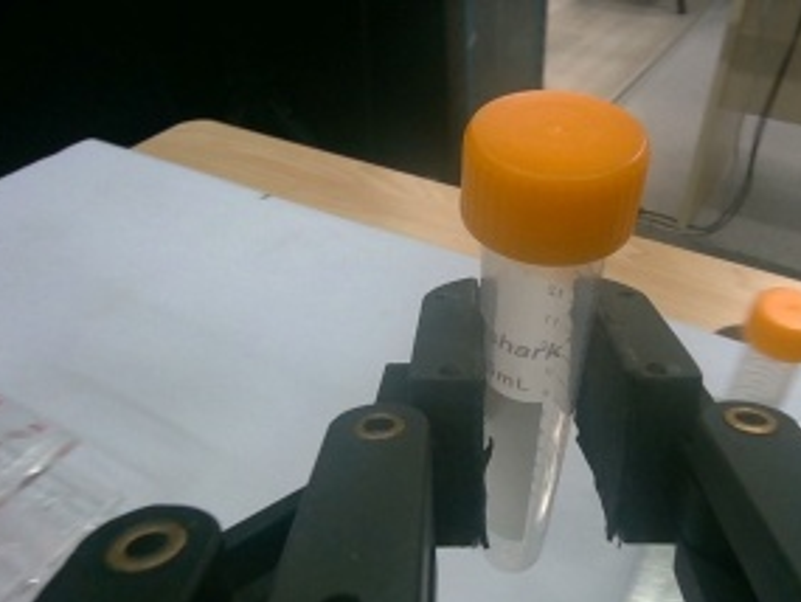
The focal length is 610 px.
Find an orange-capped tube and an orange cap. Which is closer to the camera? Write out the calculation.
Orange-capped tube: pixel (785, 327), depth ≈ 16.3 cm
Orange cap: pixel (555, 150), depth ≈ 6.0 cm
Comparison: 6.0 < 16.3
Closer to the camera: orange cap
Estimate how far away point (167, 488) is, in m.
0.273
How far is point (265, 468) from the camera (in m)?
0.280
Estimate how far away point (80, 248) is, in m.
0.403
